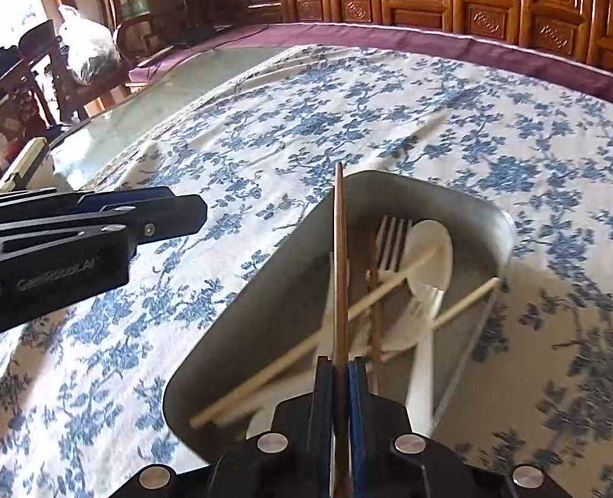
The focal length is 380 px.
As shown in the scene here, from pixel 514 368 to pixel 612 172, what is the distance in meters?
0.266

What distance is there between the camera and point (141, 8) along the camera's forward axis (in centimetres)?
141.1

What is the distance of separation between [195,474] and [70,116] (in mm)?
1507

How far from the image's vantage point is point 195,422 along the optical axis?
172 millimetres

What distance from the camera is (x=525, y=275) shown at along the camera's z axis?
0.768ft

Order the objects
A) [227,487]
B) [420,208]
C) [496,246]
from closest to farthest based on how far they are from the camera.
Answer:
[227,487], [496,246], [420,208]

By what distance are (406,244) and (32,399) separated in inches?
13.01

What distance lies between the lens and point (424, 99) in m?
0.438

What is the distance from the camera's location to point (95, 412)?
225mm

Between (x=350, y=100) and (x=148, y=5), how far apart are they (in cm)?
154.7

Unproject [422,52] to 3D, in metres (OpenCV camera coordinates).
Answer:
(0.290, -0.524, 0.866)

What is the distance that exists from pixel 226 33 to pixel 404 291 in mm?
1611

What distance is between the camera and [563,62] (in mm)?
767

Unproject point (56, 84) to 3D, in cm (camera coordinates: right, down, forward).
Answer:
(-99.2, -65.9, 114.0)

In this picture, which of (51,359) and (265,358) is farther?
(51,359)

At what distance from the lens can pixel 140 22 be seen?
134.7 centimetres

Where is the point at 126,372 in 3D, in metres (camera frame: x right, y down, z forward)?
(-0.134, 0.087, 0.245)

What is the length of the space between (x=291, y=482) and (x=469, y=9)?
1.295m

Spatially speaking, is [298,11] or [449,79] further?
[298,11]

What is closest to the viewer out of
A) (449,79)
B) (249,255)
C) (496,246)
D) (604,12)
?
(496,246)

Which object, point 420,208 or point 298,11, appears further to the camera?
point 298,11

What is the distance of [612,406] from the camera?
155 mm

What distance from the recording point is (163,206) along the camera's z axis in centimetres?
15.2
